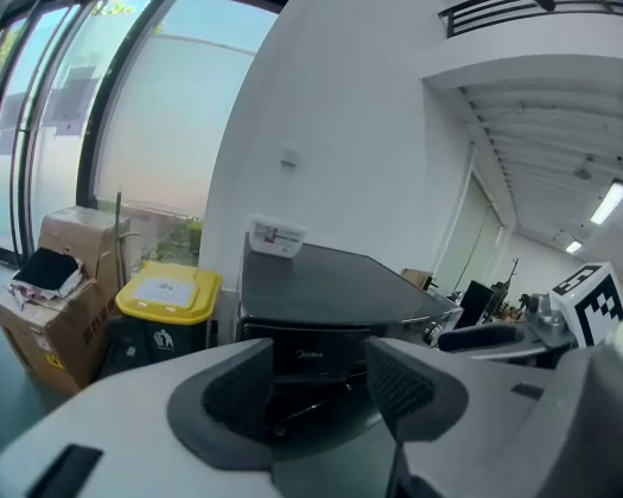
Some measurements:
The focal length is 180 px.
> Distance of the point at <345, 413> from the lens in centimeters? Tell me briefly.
Somewhere near 28.2 cm.
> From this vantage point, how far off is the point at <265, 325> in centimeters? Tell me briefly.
About 22.6 cm.
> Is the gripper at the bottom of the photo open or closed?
Open
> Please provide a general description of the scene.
The photo shows an indoor space with white walls and large windows on the left. A black appliance stands against the wall with a small white container on top, beside a bin with a yellow lid and some cardboard boxes. Further back on the right, there is a cluttered area beneath ceiling lights.
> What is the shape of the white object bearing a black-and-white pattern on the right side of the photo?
Cube-shaped
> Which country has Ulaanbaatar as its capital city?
Mongolia
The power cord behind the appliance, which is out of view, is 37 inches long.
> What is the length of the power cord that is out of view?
The power cord is 37 inches long.
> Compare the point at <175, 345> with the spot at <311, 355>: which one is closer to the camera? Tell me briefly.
It looks like the spot at <311, 355> is nearer.
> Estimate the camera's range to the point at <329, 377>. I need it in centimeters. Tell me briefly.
It's about 27.7 cm away.
